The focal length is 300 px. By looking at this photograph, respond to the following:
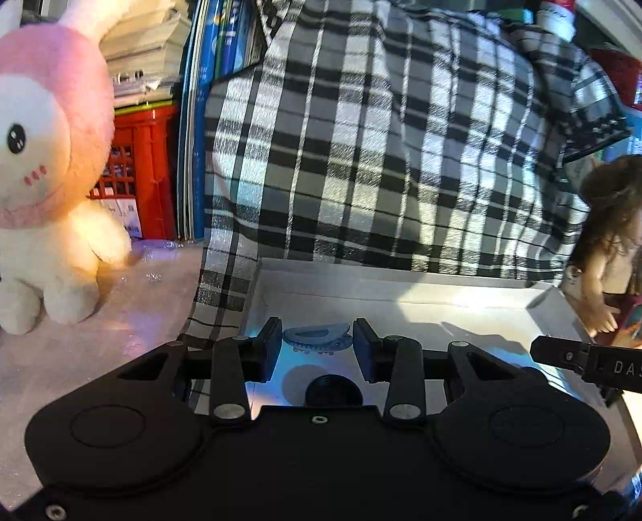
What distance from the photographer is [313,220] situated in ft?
0.746

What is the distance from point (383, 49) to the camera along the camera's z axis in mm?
201

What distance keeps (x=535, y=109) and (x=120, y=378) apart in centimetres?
36.0

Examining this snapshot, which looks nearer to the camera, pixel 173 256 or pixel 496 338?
pixel 496 338

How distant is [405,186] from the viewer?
0.221 m

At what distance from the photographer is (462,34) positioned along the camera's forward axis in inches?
8.07

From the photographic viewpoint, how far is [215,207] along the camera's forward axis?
0.733ft

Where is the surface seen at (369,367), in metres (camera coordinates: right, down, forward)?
(0.018, 0.041, 0.100)

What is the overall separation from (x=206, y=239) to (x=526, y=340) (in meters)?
0.300

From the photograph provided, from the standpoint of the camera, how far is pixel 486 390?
2.38 inches

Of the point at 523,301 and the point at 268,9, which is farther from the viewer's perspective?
the point at 523,301

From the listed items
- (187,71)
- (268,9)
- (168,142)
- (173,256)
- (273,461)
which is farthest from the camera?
(173,256)

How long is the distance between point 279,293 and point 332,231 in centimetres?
6.3

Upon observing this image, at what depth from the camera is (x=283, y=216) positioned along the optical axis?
0.734 ft

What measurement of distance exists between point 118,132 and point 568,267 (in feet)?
1.718

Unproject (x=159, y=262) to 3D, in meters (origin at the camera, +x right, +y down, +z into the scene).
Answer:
(-0.149, 0.010, 0.251)

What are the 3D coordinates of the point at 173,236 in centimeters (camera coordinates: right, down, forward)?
(-14.8, -1.6, 28.1)

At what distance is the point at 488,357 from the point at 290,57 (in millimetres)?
232

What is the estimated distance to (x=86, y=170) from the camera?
0.500ft

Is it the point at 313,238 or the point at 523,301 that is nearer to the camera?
the point at 313,238

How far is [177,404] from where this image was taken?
5.7 cm

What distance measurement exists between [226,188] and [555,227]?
0.338 m

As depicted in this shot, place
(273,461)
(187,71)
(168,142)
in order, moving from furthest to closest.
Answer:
1. (168,142)
2. (187,71)
3. (273,461)
